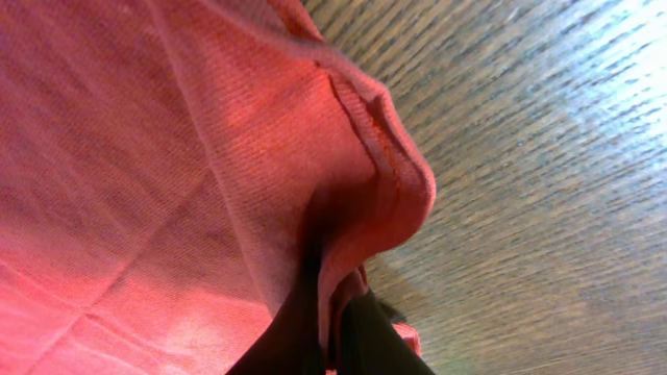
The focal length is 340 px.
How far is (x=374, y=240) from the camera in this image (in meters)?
0.080

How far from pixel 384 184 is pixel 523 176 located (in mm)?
29

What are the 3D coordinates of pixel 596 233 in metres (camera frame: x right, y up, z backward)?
(0.059, -0.011, -0.074)

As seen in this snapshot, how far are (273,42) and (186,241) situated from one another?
0.067 meters

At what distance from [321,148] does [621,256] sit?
0.072m

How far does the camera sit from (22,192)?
0.334 feet

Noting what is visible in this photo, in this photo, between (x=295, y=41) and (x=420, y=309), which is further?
(x=420, y=309)

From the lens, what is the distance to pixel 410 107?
6.5cm

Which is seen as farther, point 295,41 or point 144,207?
point 144,207

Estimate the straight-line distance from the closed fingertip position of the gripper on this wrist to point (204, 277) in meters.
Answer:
0.044

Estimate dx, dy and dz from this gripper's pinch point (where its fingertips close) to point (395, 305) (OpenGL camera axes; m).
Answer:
(0.020, -0.001, -0.006)

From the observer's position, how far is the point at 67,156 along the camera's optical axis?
9.0cm

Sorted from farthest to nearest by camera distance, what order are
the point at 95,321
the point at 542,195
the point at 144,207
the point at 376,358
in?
1. the point at 95,321
2. the point at 144,207
3. the point at 542,195
4. the point at 376,358

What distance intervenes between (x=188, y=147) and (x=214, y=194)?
0.014 metres

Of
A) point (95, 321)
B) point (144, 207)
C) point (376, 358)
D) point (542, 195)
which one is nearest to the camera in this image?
point (376, 358)

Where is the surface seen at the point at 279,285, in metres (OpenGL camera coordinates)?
(-0.015, -0.030, -0.102)

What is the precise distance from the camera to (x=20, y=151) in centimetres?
9.2

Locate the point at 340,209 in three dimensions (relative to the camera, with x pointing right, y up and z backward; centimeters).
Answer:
(0.2, -0.6, -8.2)

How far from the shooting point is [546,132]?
0.063 meters

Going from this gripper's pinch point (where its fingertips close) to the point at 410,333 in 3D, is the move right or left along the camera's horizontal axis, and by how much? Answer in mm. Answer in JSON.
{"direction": "right", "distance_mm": 25}

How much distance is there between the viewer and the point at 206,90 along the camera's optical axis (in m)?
0.070

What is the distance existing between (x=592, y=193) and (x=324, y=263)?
6.0cm

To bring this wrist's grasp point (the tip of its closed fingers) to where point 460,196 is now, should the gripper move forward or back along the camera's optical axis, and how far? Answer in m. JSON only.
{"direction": "back", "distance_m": 0.020}

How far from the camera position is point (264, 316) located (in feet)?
0.386

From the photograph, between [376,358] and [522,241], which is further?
[522,241]

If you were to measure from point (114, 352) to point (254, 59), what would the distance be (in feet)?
0.534

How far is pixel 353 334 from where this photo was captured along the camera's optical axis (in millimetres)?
57
